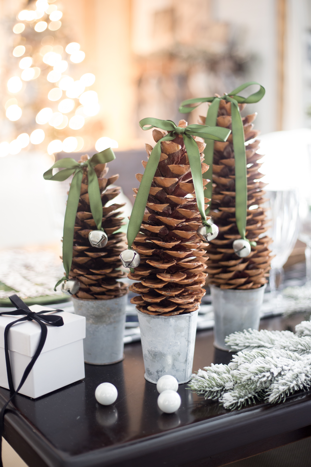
In this image, the depth of the galvanized metal pot near (168, 345) is roughly 72.1 centimeters.
The tall pinecone near (170, 236) lies at roughly 71.8 centimeters from the camera.
How much farther the clear wine glass near (282, 232) is than the ribbon tail near (239, 170) from the camera: 20.7 centimeters.
The photo places the metal bucket rim near (171, 316) at a depth of 71.5 centimeters.
The estimated depth of the spot at (135, 384) from the camera is 73.4 centimeters.
Straight-line distance, the clear wine glass near (282, 232) to the tall pinecone near (170, 236): 33.6 centimeters.
